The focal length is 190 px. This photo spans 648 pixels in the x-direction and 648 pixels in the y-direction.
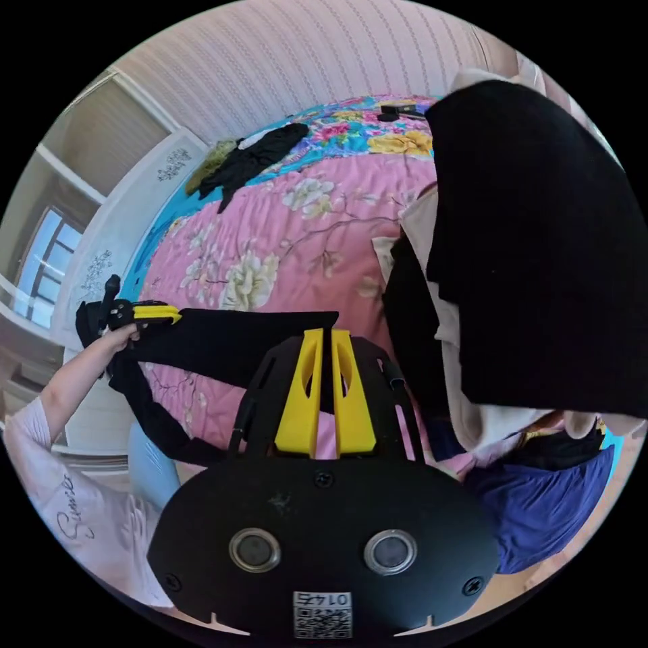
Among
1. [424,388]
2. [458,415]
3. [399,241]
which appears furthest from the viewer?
[399,241]

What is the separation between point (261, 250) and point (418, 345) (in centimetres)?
36.0

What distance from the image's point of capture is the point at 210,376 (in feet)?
1.07

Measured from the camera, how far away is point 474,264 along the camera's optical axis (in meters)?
0.08

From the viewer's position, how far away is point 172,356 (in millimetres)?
373

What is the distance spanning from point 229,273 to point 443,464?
526 millimetres

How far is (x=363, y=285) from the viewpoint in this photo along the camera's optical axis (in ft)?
0.89

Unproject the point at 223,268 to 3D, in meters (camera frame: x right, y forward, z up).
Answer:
(-0.253, 0.417, 0.154)

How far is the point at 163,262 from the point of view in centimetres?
58.6

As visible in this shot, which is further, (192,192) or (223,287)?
(192,192)

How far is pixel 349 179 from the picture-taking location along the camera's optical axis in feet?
1.14

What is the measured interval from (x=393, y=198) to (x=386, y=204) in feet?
0.07

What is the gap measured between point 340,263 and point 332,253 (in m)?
0.03

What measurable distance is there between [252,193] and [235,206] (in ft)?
0.22

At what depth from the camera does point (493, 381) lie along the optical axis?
7.3 cm

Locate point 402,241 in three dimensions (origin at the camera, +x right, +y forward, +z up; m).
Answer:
(0.091, 0.200, 0.105)

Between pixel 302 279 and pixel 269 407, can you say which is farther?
pixel 302 279

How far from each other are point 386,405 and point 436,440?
0.17 meters

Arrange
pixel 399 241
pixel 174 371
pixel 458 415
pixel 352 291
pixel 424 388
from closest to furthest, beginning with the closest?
pixel 458 415, pixel 424 388, pixel 399 241, pixel 352 291, pixel 174 371

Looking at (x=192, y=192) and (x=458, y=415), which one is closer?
(x=458, y=415)

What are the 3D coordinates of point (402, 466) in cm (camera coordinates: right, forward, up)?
(2.3, 4.6, -4.1)

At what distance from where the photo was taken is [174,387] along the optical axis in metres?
0.37

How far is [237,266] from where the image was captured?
0.40 m
